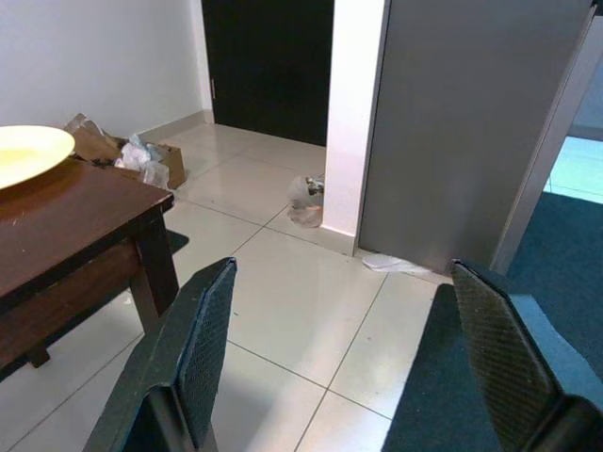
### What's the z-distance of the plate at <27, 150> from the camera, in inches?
20.5 inches.

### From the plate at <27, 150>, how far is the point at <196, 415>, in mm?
585 millimeters.

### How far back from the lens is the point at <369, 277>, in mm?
1259 millimeters.

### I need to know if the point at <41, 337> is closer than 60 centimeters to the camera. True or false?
True.

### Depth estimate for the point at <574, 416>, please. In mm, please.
65 millimeters.

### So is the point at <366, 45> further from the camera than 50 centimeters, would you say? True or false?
True.

